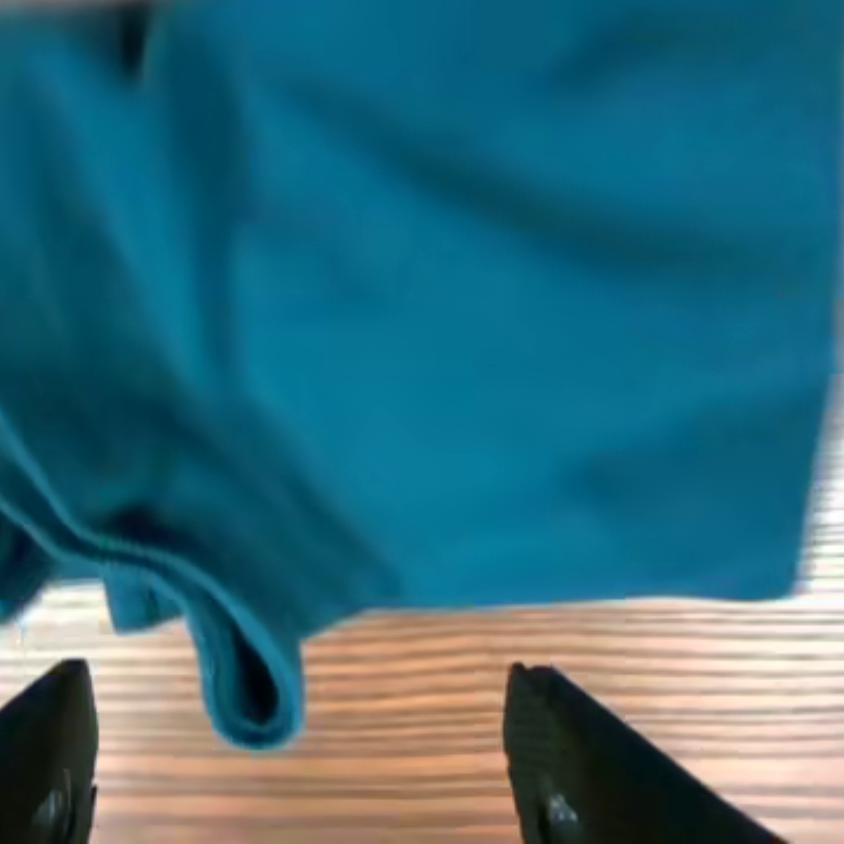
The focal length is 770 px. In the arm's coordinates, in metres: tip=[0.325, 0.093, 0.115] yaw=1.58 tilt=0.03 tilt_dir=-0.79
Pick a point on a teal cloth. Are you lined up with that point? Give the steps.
Teal cloth: at (273, 311)
Going straight down, the gripper lands at: (327, 405)
Offset right in the image ≈ -0.012 m
Offset up in the image ≈ 0.022 m
Image right, in the arm's axes = (cos(yaw), sin(yaw)) = (cos(1.58), sin(1.58)) = (-0.009, 1.000)
Image up, in the arm's axes = (-sin(yaw), cos(yaw)) = (-1.000, -0.009)
Move = offset right * image right + offset up * image up = -0.012 * (-0.009, 1.000) + 0.022 * (-1.000, -0.009) = (-0.022, -0.012) m
Target = tip + move = (0.325, 0.093) + (-0.022, -0.012) = (0.303, 0.081) m
Distance to move = sqrt((-0.022)^2 + (-0.012)^2) = 0.025 m
Lined up (within 0.02 m)? 0.025 >= 0.02, so no
